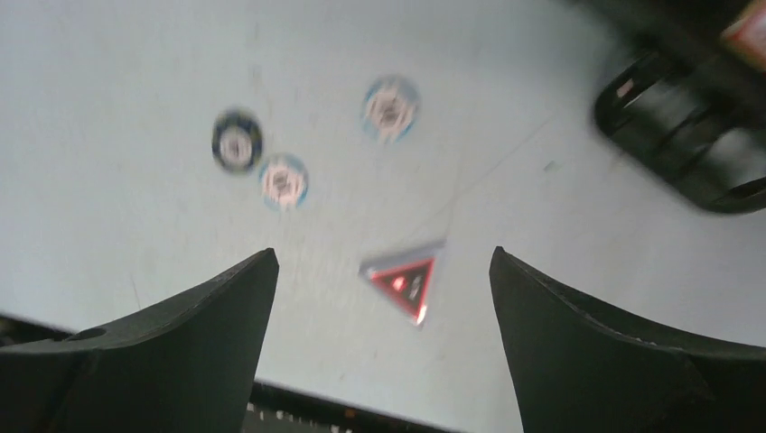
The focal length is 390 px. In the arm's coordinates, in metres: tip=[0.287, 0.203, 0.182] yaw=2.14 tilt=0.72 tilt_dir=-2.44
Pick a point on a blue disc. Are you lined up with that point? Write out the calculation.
Blue disc: at (392, 99)
Where the gripper would land if lowered straight down: (407, 201)
Error right in the image ≈ -0.012 m
Error up in the image ≈ 0.078 m
Image right, in the arm's axes = (cos(yaw), sin(yaw)) = (cos(2.14), sin(2.14)) = (-0.539, 0.842)
Image up, in the arm's axes = (-sin(yaw), cos(yaw)) = (-0.842, -0.539)
Move = error right × image right + error up × image up = -0.012 × (-0.539, 0.842) + 0.078 × (-0.842, -0.539) = (-0.059, -0.052) m
New position = tip + move = (0.287, 0.203) + (-0.059, -0.052) = (0.228, 0.151) m
Distance to move = √((-0.059)² + (-0.052)²) = 0.079 m
Lined up (within 0.02 m)? 0.079 ≥ 0.02, so no
